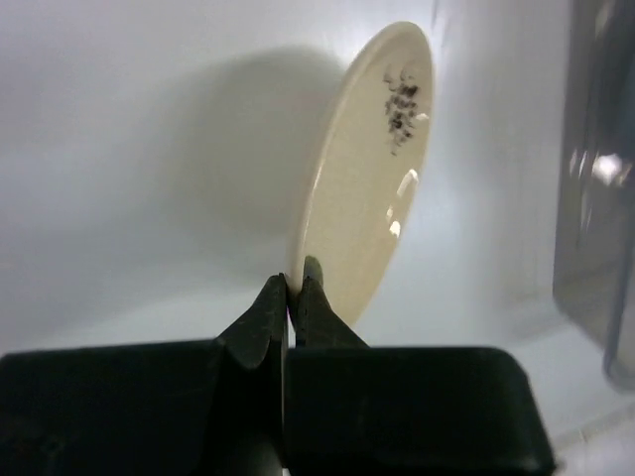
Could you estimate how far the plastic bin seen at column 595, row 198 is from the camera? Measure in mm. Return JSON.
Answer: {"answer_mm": 330}
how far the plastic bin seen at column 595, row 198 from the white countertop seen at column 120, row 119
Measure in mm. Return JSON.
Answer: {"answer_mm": 367}
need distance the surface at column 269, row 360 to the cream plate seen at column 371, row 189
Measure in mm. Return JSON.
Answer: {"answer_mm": 144}
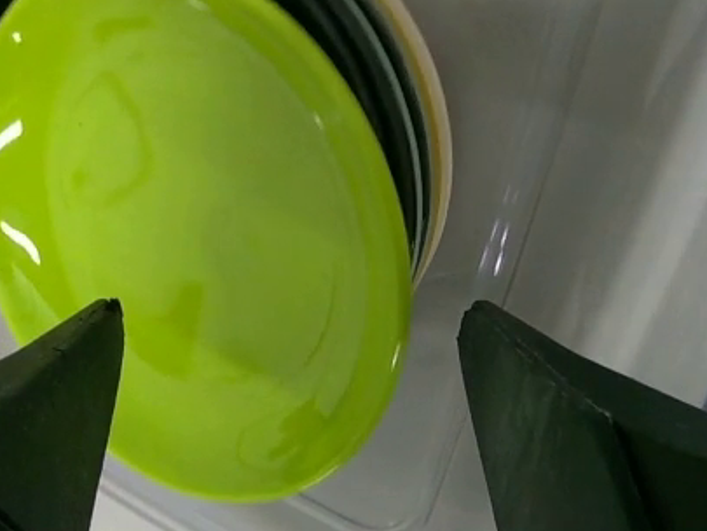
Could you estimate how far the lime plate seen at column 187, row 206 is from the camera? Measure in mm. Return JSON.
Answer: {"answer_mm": 179}
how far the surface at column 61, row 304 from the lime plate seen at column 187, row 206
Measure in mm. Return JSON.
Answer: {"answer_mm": 65}
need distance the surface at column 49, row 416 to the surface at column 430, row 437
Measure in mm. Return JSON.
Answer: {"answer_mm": 174}
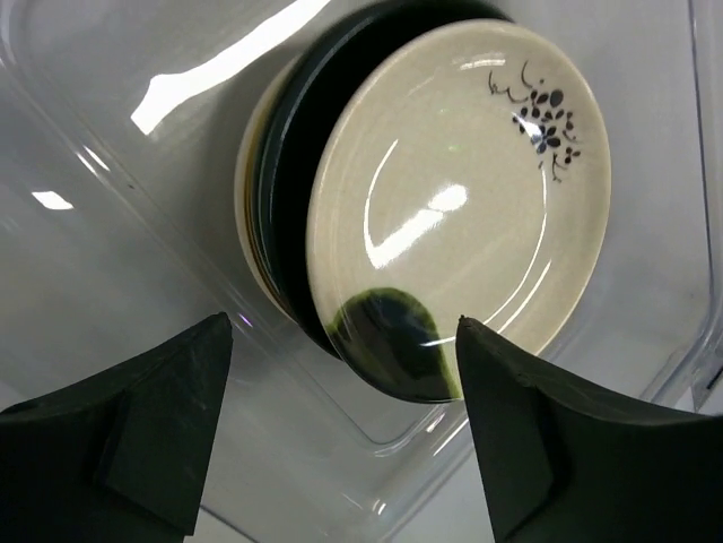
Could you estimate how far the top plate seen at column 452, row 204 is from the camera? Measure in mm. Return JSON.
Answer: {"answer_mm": 180}
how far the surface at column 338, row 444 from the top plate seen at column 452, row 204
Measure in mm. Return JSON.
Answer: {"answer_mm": 167}
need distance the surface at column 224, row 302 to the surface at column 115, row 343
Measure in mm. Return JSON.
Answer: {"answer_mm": 48}
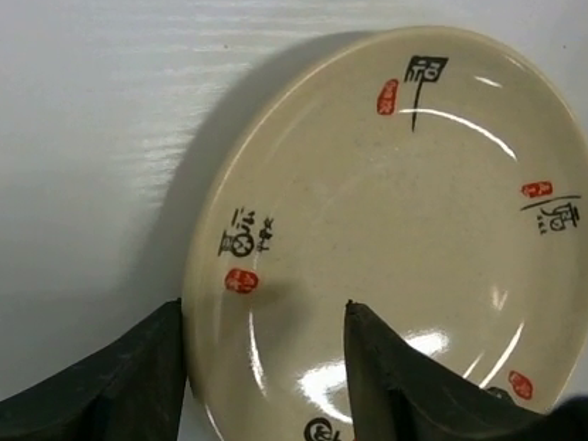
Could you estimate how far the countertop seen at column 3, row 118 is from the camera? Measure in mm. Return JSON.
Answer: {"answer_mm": 125}
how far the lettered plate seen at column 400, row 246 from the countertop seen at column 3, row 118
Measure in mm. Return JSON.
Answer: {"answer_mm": 112}
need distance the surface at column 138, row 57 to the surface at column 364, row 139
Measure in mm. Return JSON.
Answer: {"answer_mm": 64}
